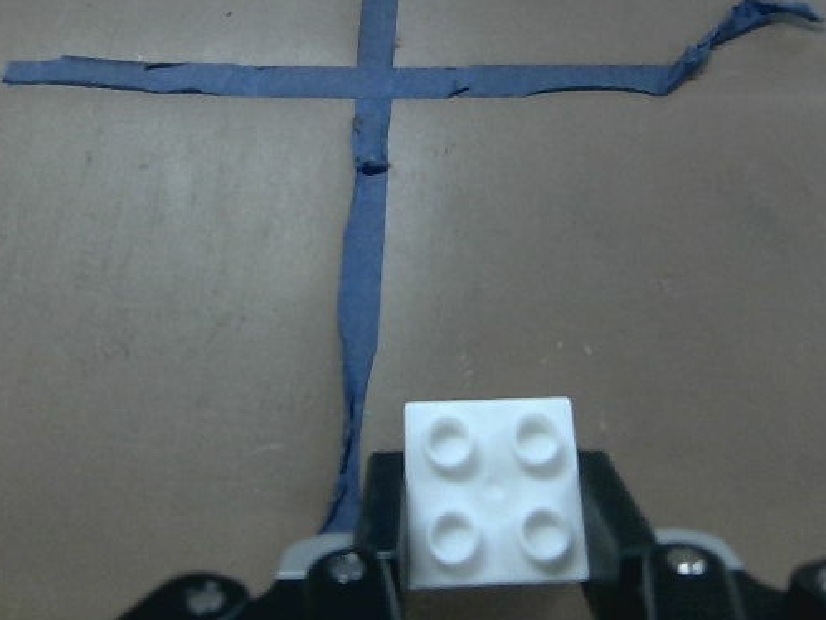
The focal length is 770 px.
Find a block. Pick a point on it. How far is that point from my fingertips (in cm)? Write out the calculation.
Where the fingertips would meet: pixel (489, 501), depth ≈ 16.0 cm
Block: pixel (490, 465), depth ≈ 14.4 cm
Ahead = object depth - fingertip depth = 14.4 - 16.0 = -1.6 cm
Right of the fingertips ≈ -0.1 cm
Down from the fingertips ≈ -1.3 cm
Total distance = √(ahead² + right² + down²) = √((-1.6)² + (-0.1)² + (-1.3)²) = 2.1 cm
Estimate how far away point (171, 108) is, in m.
0.207
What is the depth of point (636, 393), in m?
0.170
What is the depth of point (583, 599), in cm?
15.3
